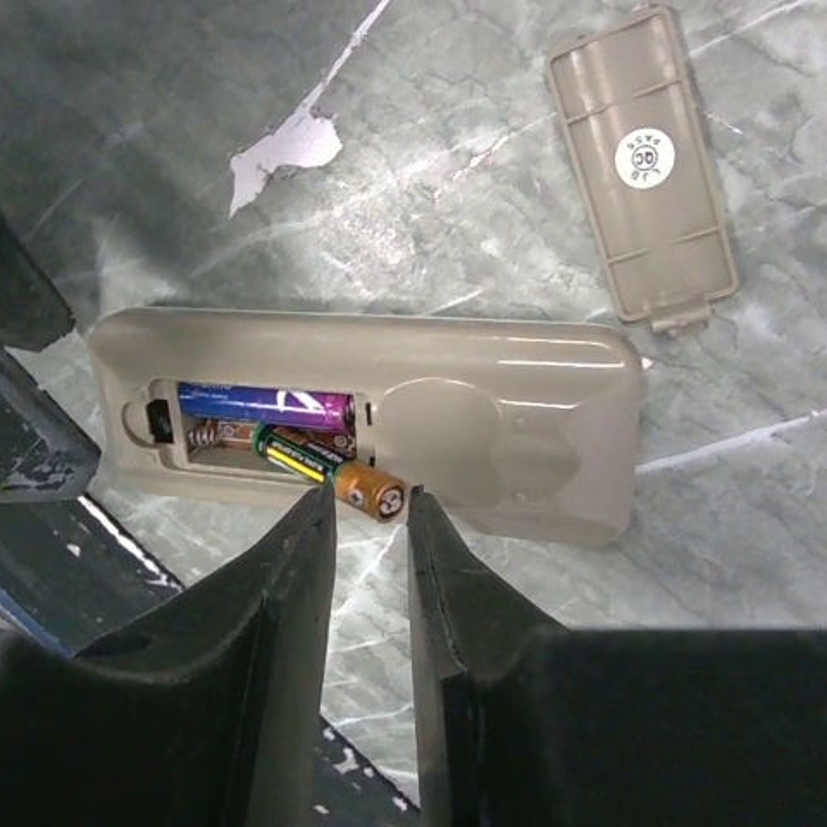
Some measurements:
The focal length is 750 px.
**Question:** Tell me the x, y, z offset in mm from the gripper's fingertips to the battery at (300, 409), along camera axes x right, y down, z forward.
**Answer:** -16, -19, 19

